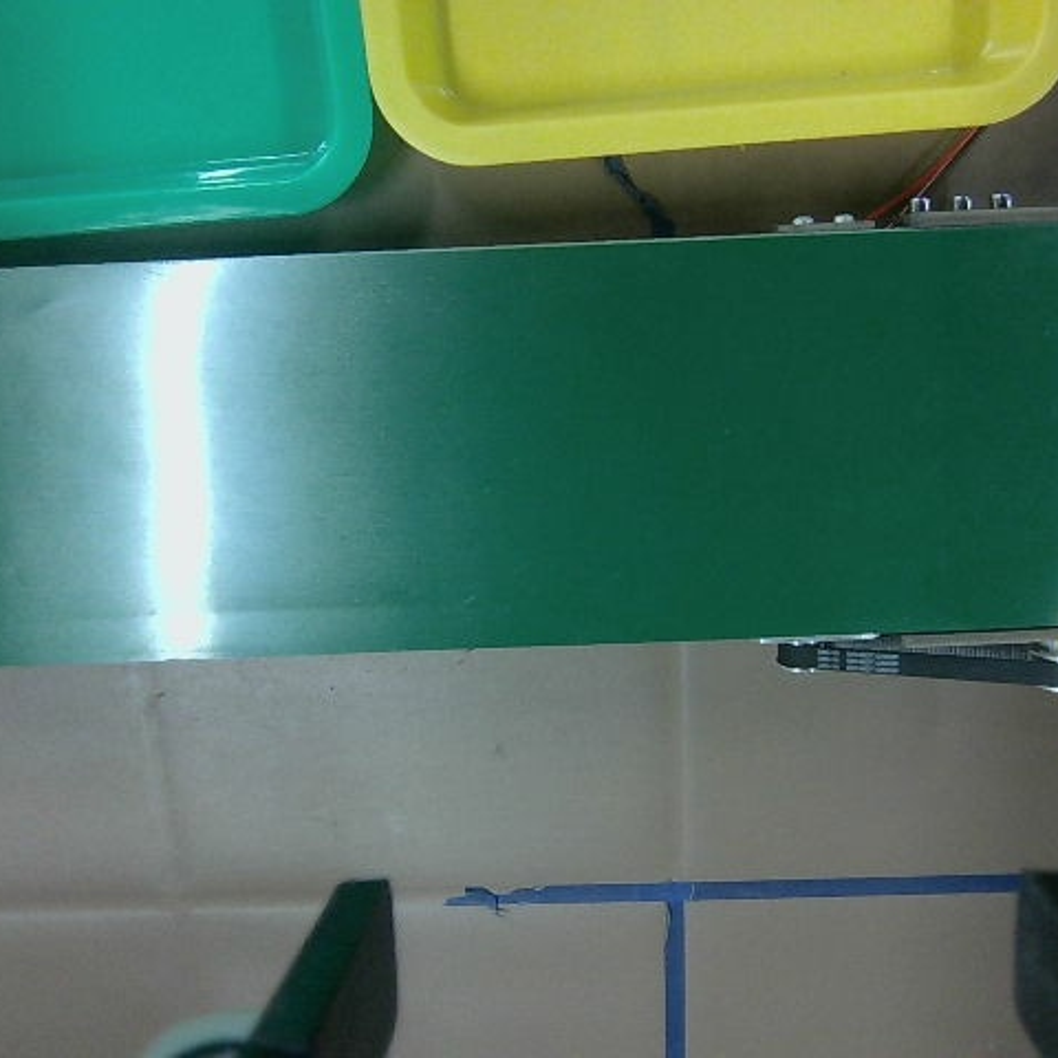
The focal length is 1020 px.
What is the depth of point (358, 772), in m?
0.483
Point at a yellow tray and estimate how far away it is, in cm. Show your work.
Pixel: (483, 82)
Endpoints: (373, 82), (1052, 82)
Span in pixels = 1052 - 373 = 679 px
Actual span ≈ 25.2 cm
Depth = focal length * actual span / span in pixels = 1020 * 25.2 / 679 = 37.9 cm
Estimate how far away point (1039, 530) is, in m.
0.379
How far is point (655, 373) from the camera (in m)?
0.364
